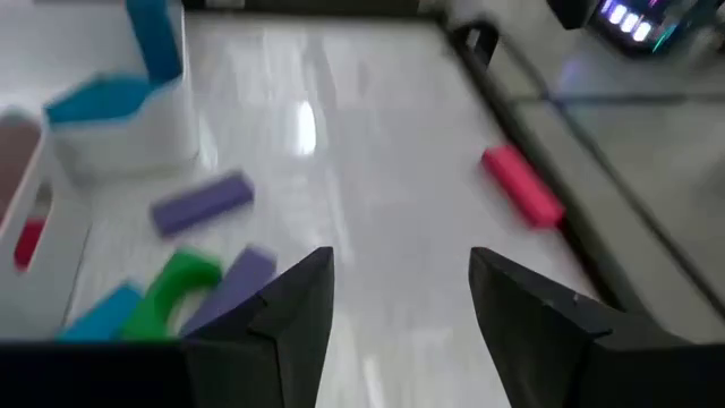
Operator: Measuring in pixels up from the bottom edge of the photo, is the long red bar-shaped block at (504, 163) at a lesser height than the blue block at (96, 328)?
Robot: no
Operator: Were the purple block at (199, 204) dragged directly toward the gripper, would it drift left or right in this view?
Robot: right
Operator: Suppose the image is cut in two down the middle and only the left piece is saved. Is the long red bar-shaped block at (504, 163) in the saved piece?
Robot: no
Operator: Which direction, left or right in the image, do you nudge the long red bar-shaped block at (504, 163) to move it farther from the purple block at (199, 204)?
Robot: right
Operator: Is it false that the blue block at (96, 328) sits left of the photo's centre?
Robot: no
